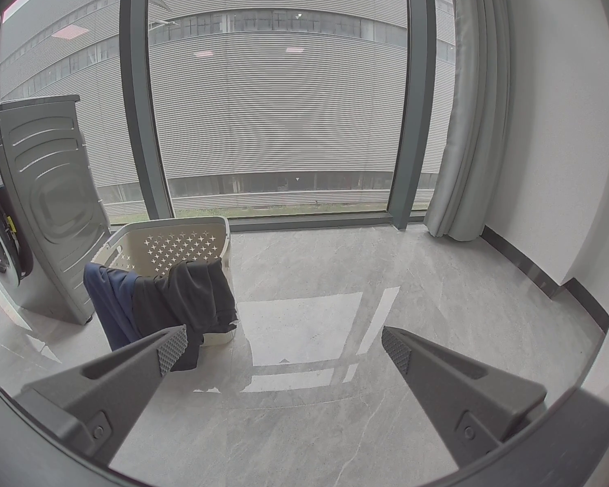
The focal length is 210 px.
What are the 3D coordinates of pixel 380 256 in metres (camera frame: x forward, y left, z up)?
(1.100, -0.401, -0.071)

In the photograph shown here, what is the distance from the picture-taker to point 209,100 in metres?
0.87

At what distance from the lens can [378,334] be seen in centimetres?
71.2

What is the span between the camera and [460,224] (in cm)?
114.9

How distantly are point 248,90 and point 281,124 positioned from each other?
0.829ft

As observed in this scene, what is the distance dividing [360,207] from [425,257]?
530 millimetres

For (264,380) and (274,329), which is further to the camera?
(274,329)

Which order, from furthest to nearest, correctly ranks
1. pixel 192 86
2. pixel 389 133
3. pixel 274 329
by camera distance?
pixel 389 133 > pixel 192 86 > pixel 274 329

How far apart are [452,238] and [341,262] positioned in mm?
861

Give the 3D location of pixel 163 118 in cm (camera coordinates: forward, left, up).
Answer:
(85.6, 74.3, 66.2)

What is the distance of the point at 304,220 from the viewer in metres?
1.29

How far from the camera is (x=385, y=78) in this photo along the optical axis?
963mm

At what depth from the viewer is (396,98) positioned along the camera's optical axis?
1038 millimetres

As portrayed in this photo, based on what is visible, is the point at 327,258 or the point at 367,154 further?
the point at 367,154

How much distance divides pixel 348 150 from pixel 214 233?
920 millimetres

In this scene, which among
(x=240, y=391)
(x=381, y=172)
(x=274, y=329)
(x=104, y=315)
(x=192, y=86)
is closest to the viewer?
(x=104, y=315)

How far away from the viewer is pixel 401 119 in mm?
1113

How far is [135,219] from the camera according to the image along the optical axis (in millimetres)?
1118

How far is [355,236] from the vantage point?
1253 millimetres

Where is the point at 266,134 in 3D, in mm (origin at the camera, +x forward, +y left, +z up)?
(1035, 195, 585)

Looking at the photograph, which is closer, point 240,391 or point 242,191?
point 240,391

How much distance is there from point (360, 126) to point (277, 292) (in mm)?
1002

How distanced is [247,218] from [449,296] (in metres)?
1.16
